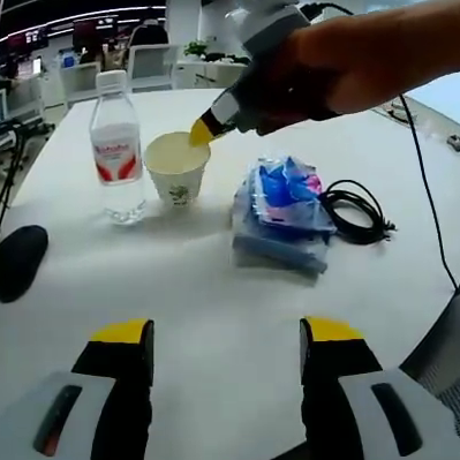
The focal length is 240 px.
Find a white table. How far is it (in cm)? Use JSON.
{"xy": [196, 287], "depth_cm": 22.1}
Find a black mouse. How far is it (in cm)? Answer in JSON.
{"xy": [20, 262], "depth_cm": 18.6}
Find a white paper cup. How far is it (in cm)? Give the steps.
Location: (178, 168)
Edges: (163, 199), (184, 132)
Size in the image = √((184 - 163)² + (199 - 132)²) = 70 px
Physical size ≈ 8.5 cm
Depth = focal length · physical size / size in the image = 240 · 8.5 / 70 = 29.1 cm
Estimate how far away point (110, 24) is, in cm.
219.8
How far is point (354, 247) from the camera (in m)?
0.280
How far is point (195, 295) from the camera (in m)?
0.213
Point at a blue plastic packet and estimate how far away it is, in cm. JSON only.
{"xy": [284, 211], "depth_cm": 27.6}
